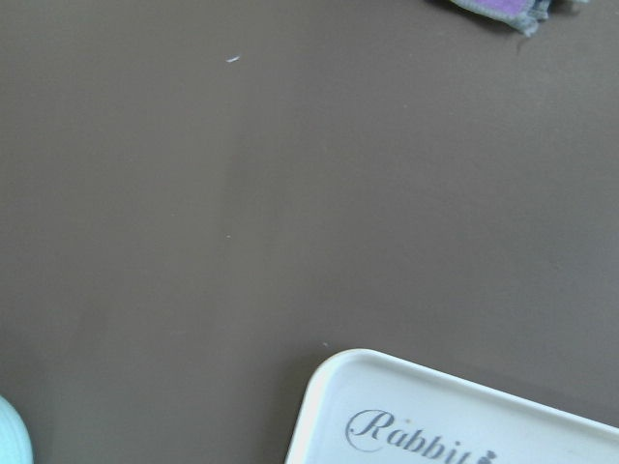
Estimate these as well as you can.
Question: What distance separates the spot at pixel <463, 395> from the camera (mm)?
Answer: 268 millimetres

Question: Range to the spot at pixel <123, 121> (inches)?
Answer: 12.9 inches

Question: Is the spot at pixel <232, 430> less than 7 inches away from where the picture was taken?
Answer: nope

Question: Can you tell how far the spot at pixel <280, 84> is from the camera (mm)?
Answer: 308 millimetres

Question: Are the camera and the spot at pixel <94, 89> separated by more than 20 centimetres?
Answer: yep

